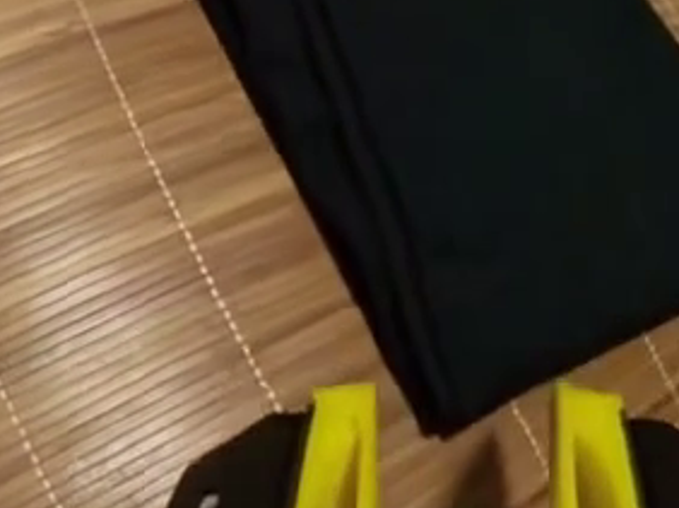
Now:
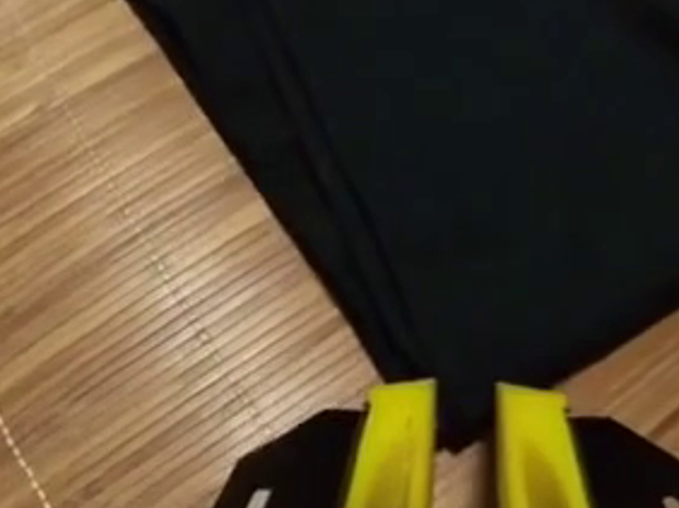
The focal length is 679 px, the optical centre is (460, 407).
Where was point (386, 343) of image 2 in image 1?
[397, 330]
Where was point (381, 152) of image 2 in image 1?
[410, 149]
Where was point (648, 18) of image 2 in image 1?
[642, 77]
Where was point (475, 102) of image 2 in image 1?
[494, 121]
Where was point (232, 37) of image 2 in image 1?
[276, 6]
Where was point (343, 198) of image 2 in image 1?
[372, 184]
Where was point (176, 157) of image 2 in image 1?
[199, 111]
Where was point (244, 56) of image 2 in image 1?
[286, 28]
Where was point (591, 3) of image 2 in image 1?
[596, 53]
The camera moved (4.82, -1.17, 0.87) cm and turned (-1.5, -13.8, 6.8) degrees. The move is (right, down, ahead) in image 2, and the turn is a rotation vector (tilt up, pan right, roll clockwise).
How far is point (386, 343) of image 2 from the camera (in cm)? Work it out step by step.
In image 1: (397, 330)
Lens distortion: small
With the camera's turn undone = (397, 330) rotated by (1.5, 13.8, -6.8) degrees = (551, 310)
Disparity in x = 551 - 386 = 165 px
Pixels from centre = 551 - 460 = 91 px
Depth = (focal length · move right - pixels from centre · move ahead) / disparity = (679 · 4.82 - 91 · 0.87) / 165 = (3272.78 - 79.17) / 165 = 3193.61 / 165 = 19.4 cm
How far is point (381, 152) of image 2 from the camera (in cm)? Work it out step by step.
In image 1: (410, 149)
Lens distortion: too large to triangulate
Depth ≈ 20.0 cm
